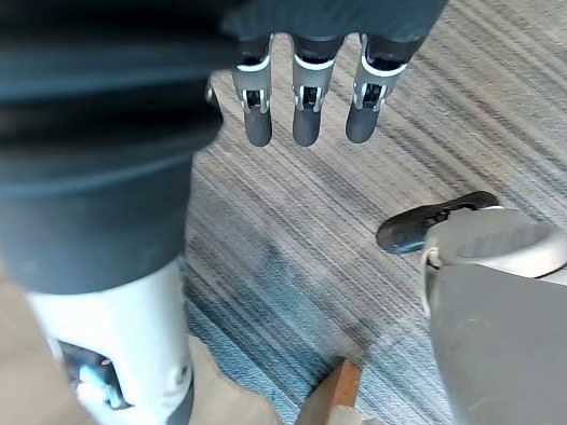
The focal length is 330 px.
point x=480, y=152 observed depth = 529 mm
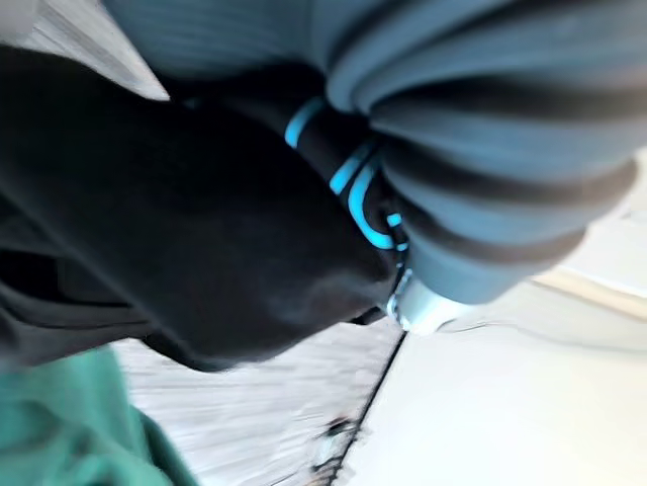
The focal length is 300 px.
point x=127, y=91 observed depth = 78 mm
